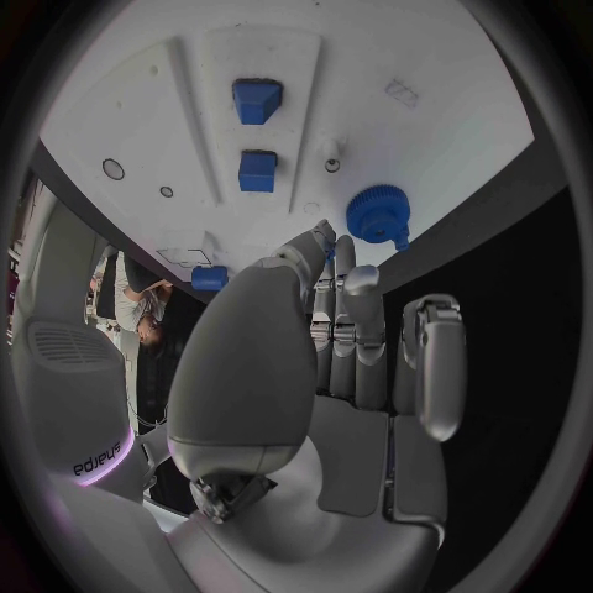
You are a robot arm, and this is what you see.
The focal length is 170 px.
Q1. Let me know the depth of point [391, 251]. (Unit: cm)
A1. 21.6 cm, roughly.

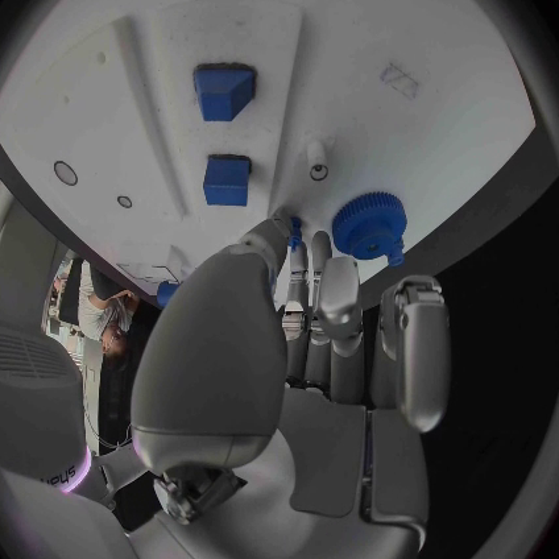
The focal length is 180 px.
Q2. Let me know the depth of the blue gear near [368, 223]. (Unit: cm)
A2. 11.7 cm, roughly.

